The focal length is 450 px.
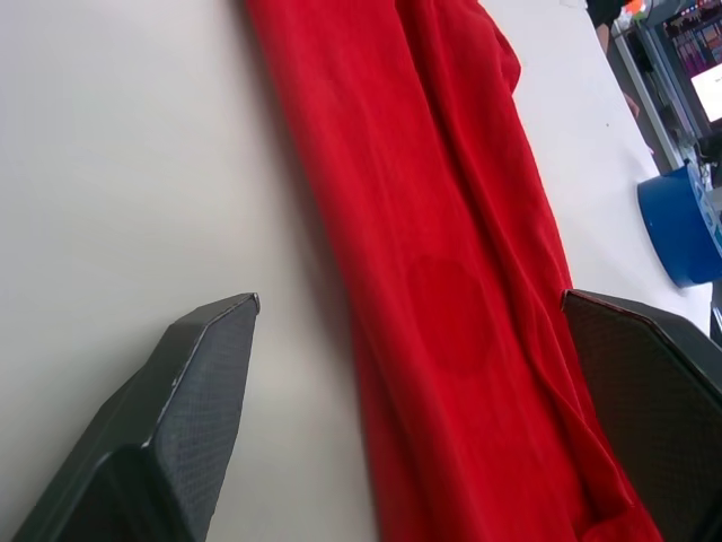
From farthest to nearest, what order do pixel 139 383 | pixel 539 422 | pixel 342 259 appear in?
1. pixel 539 422
2. pixel 342 259
3. pixel 139 383

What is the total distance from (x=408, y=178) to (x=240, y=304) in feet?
0.281

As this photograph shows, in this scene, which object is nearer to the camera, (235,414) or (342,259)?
(235,414)

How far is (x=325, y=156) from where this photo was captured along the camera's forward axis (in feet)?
0.382

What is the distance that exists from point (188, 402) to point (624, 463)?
2.84 inches

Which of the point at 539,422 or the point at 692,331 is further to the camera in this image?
the point at 539,422

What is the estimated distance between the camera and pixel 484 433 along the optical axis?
0.442ft

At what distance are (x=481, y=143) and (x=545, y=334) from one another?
8.7 cm

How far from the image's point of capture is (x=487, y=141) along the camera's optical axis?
199 mm

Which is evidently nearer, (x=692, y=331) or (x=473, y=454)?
(x=692, y=331)

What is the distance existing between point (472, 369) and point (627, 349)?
71 mm

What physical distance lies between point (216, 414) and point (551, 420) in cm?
13.3

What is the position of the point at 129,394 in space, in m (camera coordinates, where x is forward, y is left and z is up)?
(0.062, 0.033, -0.017)

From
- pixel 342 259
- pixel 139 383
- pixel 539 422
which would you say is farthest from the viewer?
pixel 539 422

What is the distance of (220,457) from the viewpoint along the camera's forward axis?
0.072 m

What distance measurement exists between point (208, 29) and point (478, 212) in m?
0.119

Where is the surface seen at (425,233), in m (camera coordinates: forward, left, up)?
(0.150, -0.022, 0.012)

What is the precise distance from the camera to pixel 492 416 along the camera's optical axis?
140 millimetres

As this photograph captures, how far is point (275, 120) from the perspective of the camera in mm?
127

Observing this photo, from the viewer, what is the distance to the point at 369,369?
0.110 m

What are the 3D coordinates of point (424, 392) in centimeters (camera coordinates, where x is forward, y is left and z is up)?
(10.6, -1.5, -2.9)

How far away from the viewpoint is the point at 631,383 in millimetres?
74

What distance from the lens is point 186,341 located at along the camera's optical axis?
0.070m
